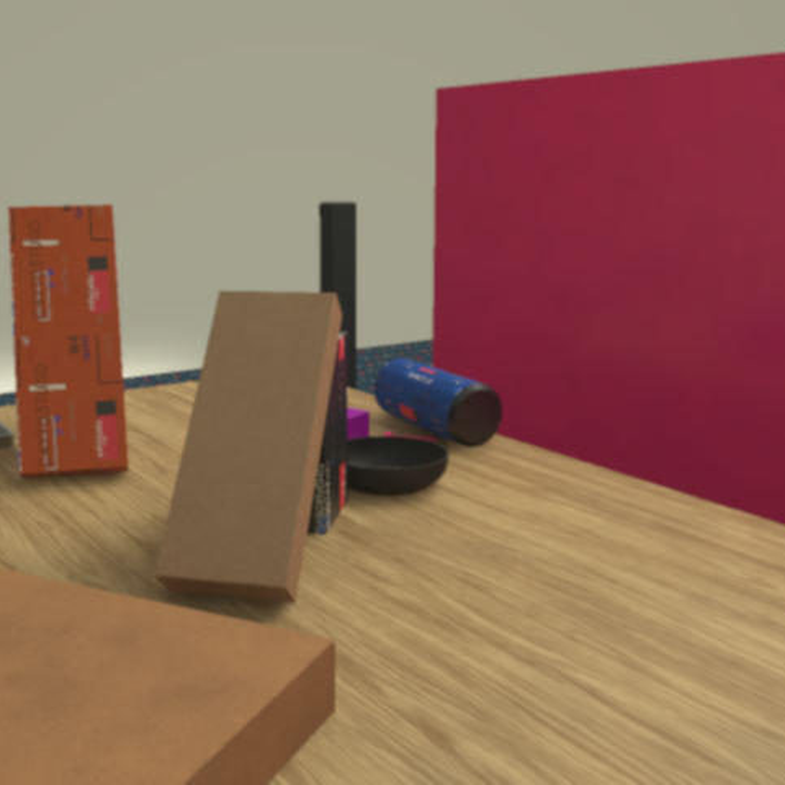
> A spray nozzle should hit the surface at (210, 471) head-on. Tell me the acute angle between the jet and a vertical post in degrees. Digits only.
49
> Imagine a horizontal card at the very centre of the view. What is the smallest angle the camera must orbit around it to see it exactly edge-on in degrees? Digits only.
13
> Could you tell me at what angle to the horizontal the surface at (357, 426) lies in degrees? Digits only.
89
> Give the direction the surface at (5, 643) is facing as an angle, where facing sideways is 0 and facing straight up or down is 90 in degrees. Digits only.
90
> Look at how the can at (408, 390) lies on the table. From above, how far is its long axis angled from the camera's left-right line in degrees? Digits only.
61
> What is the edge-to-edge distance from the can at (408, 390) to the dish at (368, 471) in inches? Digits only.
2
